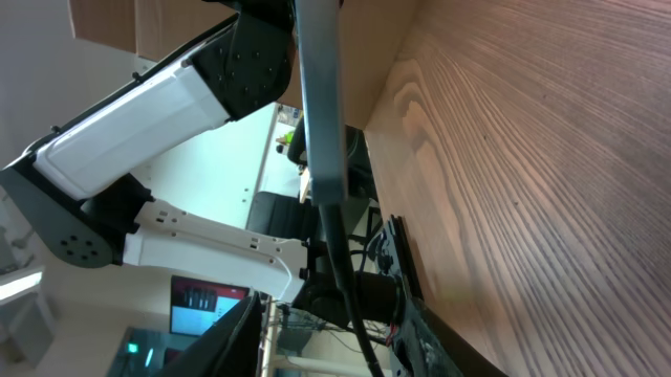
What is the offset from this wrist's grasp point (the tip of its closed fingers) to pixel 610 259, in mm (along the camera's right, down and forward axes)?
(193, 15, 138)

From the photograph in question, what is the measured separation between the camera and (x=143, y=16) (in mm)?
736

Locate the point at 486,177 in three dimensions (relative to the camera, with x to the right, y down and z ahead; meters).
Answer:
(0.174, -0.011, 0.381)

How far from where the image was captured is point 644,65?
0.794ft

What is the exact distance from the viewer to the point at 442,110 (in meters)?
0.514

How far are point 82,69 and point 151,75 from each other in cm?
350.3

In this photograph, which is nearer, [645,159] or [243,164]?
[645,159]

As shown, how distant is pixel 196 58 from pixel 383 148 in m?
0.531

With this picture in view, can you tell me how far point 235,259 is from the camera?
37.8 centimetres

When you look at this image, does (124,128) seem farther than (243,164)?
No

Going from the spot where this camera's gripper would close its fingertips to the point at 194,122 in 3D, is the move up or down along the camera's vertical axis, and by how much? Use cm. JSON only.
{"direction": "up", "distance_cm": 8.8}

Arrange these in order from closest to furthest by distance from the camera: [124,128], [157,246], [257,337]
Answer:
[257,337] < [124,128] < [157,246]

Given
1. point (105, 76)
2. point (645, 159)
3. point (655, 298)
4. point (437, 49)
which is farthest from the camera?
point (105, 76)

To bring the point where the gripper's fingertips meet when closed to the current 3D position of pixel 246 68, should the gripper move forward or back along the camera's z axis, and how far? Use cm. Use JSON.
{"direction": "forward", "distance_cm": 15.4}

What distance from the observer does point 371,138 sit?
2.712ft

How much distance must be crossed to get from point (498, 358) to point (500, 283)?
67mm

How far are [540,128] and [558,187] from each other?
6.7cm

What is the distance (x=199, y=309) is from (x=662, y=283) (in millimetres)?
1866

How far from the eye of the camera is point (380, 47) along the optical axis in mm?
773

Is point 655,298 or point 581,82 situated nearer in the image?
point 655,298

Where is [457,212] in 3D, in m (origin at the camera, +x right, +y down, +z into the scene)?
(0.155, 0.030, 0.419)

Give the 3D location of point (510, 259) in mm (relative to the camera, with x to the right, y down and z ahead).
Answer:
(168, 68, 320)

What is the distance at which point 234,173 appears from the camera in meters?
3.491

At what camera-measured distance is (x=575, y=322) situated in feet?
0.809

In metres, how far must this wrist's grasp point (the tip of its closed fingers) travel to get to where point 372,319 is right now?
0.381

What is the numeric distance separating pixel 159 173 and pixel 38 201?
344.5 cm

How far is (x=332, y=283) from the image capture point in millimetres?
405
